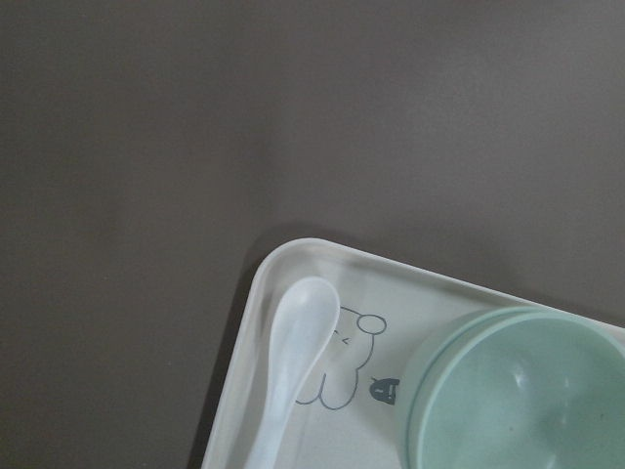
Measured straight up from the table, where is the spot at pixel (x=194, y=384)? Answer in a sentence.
The spot at pixel (x=194, y=384) is 0.0 centimetres above the table.
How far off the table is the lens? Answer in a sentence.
The camera is 27.1 centimetres above the table.
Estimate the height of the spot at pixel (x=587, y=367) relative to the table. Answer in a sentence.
Relative to the table, the height of the spot at pixel (x=587, y=367) is 5.6 centimetres.
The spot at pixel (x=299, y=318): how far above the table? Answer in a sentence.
Relative to the table, the height of the spot at pixel (x=299, y=318) is 1.5 centimetres.
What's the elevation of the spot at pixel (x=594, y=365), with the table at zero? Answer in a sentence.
Measured up from the table, the spot at pixel (x=594, y=365) is at 6.0 centimetres.
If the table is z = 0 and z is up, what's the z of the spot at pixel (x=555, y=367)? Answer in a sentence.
Measured up from the table, the spot at pixel (x=555, y=367) is at 4.1 centimetres.
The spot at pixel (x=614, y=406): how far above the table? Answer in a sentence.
The spot at pixel (x=614, y=406) is 6.2 centimetres above the table.
